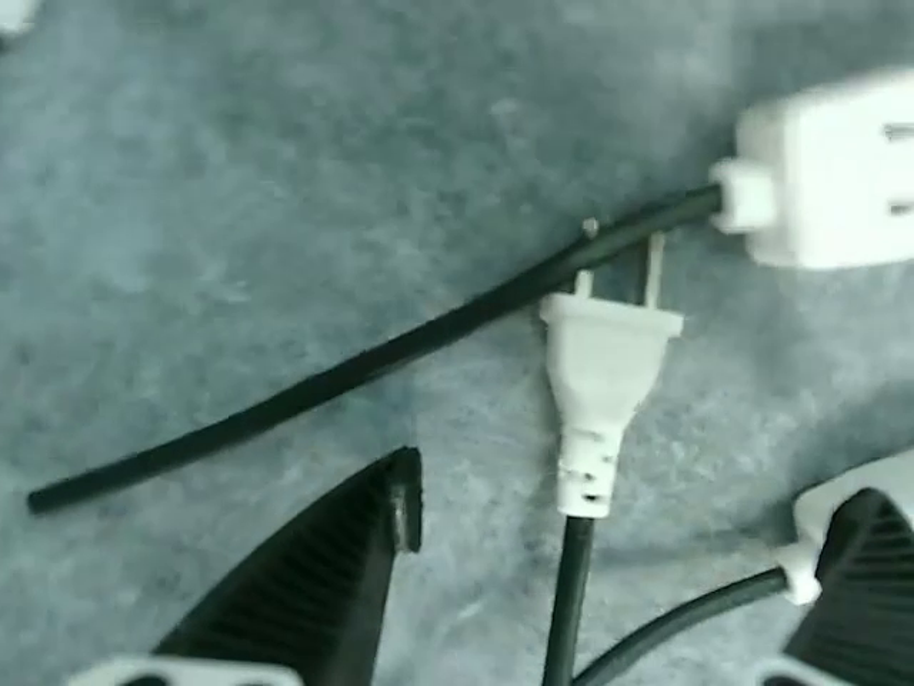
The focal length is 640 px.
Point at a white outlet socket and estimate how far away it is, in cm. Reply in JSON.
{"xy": [836, 172], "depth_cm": 10.3}
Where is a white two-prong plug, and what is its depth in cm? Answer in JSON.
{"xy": [606, 369], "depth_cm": 11.6}
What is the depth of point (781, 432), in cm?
13.4
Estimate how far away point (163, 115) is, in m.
0.107
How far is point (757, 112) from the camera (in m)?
0.108
